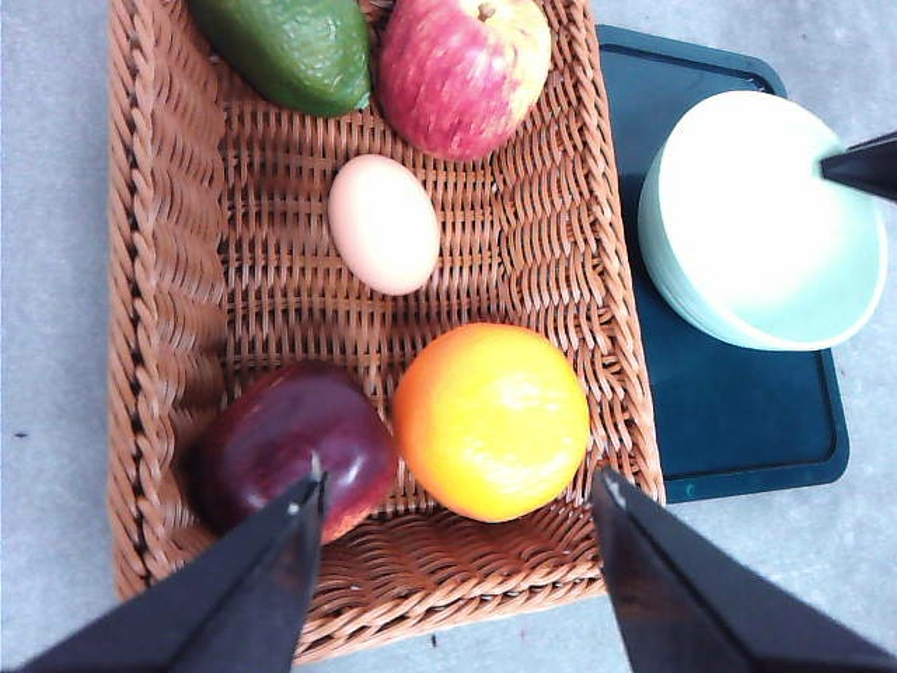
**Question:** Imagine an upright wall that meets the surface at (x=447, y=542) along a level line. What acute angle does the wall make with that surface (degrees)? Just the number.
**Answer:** 16

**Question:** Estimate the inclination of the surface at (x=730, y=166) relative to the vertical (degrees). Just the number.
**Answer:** 35

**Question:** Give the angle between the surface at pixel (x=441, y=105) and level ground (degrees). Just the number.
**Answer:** 73

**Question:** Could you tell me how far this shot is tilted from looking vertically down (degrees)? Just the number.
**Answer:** 24

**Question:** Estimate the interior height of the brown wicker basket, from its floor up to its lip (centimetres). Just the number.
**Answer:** 6

